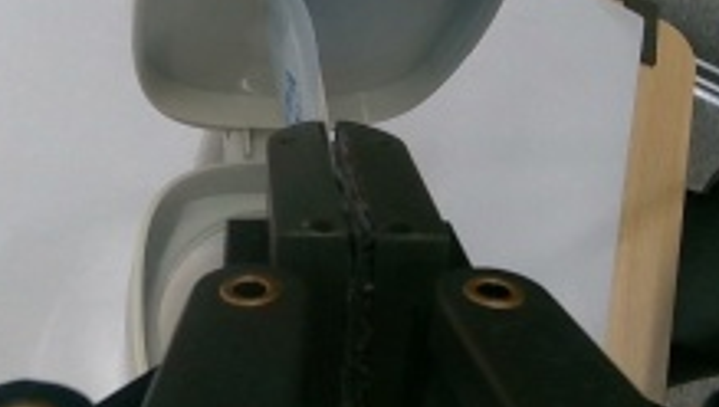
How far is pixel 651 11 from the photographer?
412mm

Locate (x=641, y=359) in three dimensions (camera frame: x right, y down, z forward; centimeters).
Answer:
(12.1, 6.8, 32.3)

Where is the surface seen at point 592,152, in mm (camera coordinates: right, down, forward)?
(111, -25, 359)

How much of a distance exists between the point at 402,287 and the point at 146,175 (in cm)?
21.0

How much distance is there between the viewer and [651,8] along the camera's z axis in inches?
16.25

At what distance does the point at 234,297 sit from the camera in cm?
7.9

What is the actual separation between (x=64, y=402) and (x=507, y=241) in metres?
0.276

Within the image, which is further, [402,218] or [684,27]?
[684,27]

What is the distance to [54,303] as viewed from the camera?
24.8 centimetres

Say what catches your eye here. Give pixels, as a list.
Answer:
- thin bluish-white seal film [283, 37]

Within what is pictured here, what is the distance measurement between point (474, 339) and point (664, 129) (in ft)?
1.136

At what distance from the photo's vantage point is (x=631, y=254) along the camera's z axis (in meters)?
0.344

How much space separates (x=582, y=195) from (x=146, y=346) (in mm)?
240

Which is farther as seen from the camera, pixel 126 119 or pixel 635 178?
pixel 635 178

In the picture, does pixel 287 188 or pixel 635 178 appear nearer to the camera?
pixel 287 188

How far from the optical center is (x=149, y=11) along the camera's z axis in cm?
13.9

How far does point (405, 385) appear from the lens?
0.305ft

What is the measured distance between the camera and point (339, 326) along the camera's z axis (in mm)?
91
